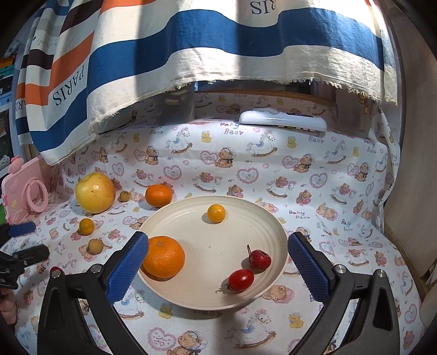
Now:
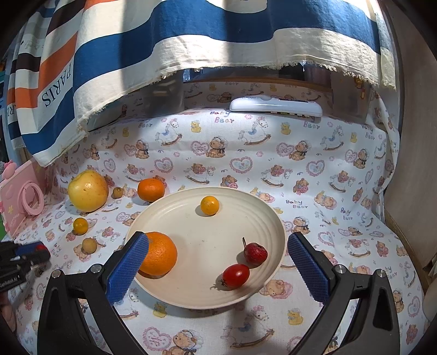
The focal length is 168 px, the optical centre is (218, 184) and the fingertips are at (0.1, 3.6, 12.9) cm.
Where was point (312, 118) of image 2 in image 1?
[317, 132]
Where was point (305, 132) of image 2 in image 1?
[310, 146]
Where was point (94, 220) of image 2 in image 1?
[100, 221]
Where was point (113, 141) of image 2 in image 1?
[123, 146]
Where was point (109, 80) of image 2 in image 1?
[124, 86]
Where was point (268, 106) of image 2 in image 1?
[276, 120]
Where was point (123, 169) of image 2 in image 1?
[131, 174]
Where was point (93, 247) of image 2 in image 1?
[99, 248]
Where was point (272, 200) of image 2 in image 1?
[276, 211]
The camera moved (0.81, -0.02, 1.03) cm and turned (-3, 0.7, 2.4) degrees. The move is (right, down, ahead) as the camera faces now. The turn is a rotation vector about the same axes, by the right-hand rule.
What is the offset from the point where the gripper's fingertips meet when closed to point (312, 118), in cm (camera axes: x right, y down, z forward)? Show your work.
Same point in image 1: (317, 132)
Lens distortion: too large to triangulate
Depth ≈ 20.7 cm
Right of the camera ≈ 14.0 cm
Down from the camera ≈ -9.8 cm
Offset = (right, down, depth) − fingertips = (14.0, -9.8, 20.7) − (0.1, 3.6, 12.9) = (13.9, -13.4, 7.8) cm
Between the fingers? no
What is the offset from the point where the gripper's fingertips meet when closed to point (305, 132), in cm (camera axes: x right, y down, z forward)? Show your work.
Same point in image 1: (310, 146)
Lens distortion: too large to triangulate
Depth ≈ 21.7 cm
Right of the camera ≈ 12.9 cm
Down from the camera ≈ -7.7 cm
Offset = (right, down, depth) − fingertips = (12.9, -7.7, 21.7) − (0.1, 3.6, 12.9) = (12.8, -11.3, 8.8) cm
Between the fingers? no
